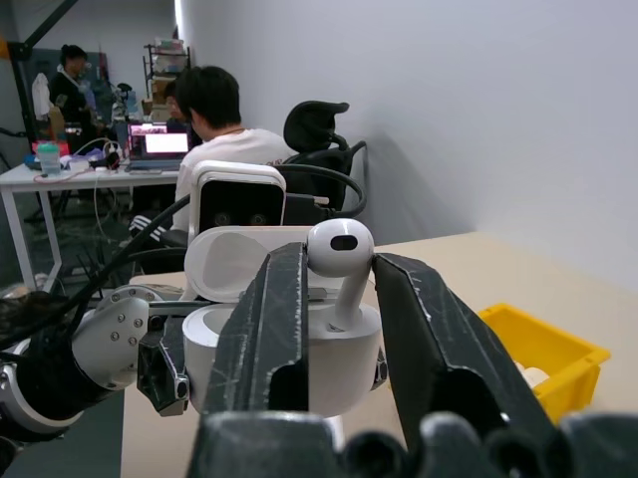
depth of the yellow bin at x=544, y=348	409 millimetres.
closest to lens, pixel x=227, y=300 or pixel x=167, y=211	Pixel x=227, y=300.
nearest pick (pixel x=362, y=329, pixel x=476, y=228)	Pixel x=362, y=329.
pixel x=362, y=329 to the yellow bin at x=544, y=348 straight line	385 millimetres.
pixel x=241, y=134 distance from lens	1148 millimetres.
distance pixel x=167, y=211 to pixel x=227, y=300	116 millimetres.
farther from camera (pixel x=579, y=360 vs pixel x=357, y=322)	Pixel x=579, y=360.
d(pixel x=579, y=360, pixel x=476, y=228)	574 millimetres.
